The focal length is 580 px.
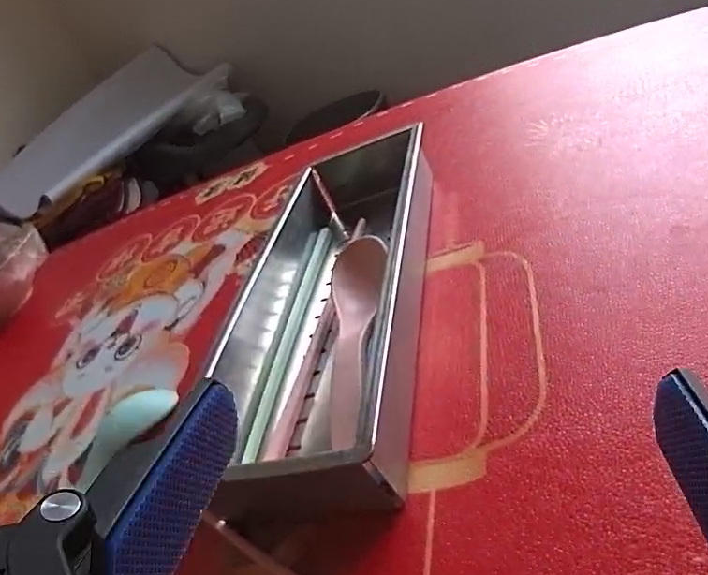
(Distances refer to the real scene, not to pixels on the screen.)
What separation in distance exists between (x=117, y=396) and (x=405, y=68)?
1098 mm

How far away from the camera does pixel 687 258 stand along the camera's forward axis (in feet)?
0.744

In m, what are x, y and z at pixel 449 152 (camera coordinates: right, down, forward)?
(0.074, -0.105, 0.439)

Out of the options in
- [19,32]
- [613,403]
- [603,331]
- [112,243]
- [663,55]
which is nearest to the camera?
[613,403]

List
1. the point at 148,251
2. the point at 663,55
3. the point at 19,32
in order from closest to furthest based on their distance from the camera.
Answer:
the point at 663,55, the point at 148,251, the point at 19,32

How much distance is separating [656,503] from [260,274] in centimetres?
23.5

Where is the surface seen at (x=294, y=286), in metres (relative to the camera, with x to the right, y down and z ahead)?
(-0.036, -0.001, 0.353)

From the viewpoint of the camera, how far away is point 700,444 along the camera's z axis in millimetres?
86

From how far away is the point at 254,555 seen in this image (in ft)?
0.687

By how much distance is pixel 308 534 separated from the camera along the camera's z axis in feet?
0.690

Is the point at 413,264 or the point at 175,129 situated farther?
the point at 175,129

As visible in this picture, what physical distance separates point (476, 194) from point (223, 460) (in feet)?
0.945

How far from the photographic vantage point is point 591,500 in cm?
16.7

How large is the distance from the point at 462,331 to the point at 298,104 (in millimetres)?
1208

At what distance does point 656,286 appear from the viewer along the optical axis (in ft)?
0.736

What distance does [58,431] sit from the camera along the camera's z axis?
0.370m

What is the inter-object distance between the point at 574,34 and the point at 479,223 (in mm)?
1037

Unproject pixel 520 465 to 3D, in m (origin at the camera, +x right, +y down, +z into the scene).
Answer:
(0.056, 0.064, 0.191)

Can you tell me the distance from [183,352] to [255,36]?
43.90 inches

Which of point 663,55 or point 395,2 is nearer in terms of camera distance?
point 663,55

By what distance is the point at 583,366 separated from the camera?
0.697ft

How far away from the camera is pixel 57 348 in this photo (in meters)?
0.493
